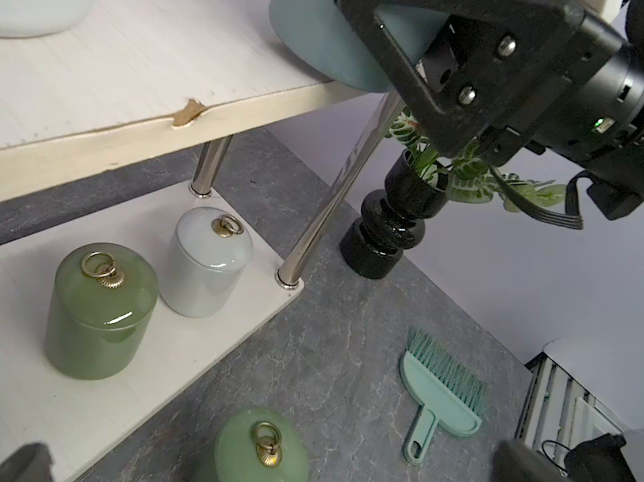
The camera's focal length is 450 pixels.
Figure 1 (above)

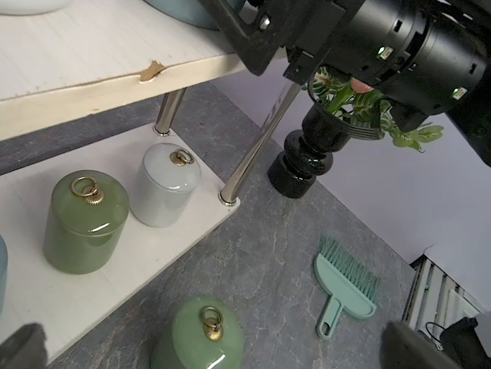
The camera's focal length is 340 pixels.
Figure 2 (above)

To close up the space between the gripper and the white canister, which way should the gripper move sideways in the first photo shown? Left.
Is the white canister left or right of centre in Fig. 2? Left.
